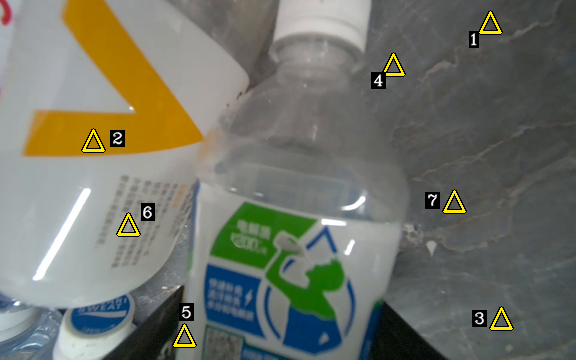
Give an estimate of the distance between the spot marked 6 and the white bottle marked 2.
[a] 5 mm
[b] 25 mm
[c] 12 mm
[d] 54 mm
[b]
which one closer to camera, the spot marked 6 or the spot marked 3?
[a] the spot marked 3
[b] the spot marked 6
[b]
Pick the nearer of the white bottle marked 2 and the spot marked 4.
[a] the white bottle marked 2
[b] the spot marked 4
[a]
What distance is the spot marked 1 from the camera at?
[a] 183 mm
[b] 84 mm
[b]
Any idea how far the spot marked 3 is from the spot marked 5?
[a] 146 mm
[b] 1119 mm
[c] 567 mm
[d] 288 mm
[a]
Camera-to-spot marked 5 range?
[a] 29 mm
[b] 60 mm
[b]
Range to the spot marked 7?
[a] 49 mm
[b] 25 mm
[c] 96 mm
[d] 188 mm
[c]
